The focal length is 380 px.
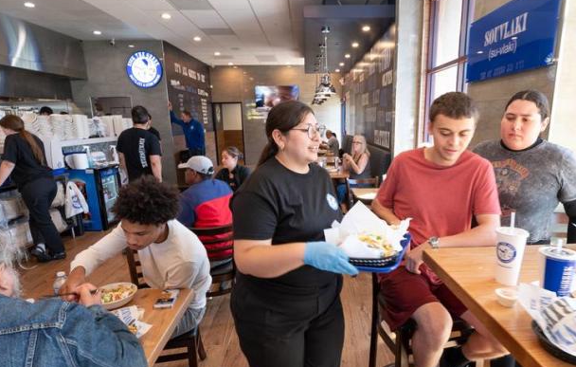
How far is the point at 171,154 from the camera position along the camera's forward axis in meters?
10.4

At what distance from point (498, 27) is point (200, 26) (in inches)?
260

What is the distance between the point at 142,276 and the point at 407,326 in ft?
5.97

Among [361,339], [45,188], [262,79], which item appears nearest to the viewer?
[361,339]

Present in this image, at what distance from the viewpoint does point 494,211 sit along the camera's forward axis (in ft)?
5.72

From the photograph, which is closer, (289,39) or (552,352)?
(552,352)

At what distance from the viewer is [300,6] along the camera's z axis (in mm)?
6804

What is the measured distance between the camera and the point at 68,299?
162 cm

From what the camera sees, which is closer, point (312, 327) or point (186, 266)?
point (312, 327)

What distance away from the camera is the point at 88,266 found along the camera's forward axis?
2039 millimetres

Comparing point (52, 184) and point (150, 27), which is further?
point (150, 27)

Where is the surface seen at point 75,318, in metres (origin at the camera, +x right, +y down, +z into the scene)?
(-0.55, 0.36, 1.01)

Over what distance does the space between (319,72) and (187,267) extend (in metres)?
11.6

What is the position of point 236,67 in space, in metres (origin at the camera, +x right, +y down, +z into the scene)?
(-1.82, -4.19, 14.54)

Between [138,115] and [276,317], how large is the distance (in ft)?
17.5

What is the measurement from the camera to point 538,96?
195 centimetres

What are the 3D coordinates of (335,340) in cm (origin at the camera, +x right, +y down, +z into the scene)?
(21, 69, 159)

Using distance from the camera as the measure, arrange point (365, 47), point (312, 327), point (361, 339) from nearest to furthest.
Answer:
point (312, 327) < point (361, 339) < point (365, 47)

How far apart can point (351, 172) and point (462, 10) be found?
2648 millimetres

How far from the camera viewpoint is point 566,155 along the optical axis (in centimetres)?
193

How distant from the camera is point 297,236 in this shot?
4.80 ft

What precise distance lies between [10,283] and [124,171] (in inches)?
269

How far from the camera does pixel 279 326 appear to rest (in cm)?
147
